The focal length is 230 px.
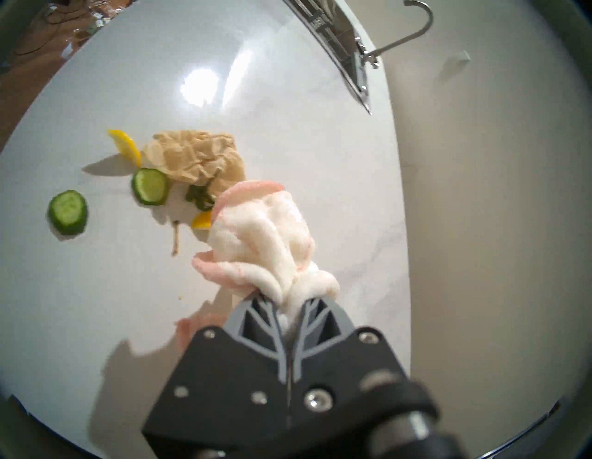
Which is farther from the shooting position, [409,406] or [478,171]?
[478,171]

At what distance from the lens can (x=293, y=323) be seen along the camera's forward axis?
0.292 feet

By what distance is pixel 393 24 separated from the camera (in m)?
1.256

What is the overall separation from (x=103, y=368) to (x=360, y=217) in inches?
17.96

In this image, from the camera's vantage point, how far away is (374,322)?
44.2 centimetres

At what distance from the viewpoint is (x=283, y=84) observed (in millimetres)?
342

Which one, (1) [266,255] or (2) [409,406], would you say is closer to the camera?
(2) [409,406]

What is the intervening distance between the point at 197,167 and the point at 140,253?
0.261 feet

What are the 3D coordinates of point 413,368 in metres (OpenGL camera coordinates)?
(0.433, -0.506, -0.724)

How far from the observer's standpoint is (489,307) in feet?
2.047

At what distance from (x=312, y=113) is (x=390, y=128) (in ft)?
2.002

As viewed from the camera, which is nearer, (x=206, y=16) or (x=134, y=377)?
(x=134, y=377)

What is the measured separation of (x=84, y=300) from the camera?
0.409 ft

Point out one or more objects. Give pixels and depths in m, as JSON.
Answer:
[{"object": "cloth", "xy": [263, 243], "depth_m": 0.099}]

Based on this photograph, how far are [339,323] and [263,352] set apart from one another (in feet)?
0.098

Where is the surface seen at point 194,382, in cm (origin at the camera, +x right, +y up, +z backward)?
(-2.6, -4.1, -5.3)

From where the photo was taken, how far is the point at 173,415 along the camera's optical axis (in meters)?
0.044

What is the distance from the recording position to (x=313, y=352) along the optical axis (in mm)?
67
